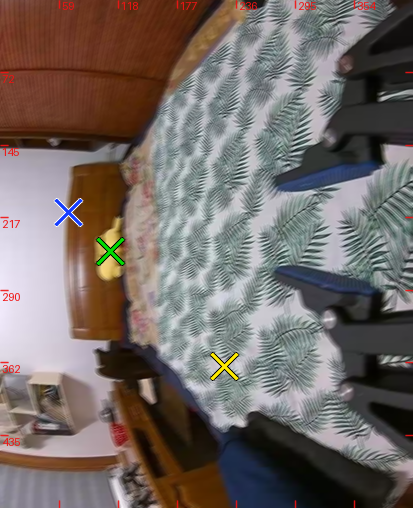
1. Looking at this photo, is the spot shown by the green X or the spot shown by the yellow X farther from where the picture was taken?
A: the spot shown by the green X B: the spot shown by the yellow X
A
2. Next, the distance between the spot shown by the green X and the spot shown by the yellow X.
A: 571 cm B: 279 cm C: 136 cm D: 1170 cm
C
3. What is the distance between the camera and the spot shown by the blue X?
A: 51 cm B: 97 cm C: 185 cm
C
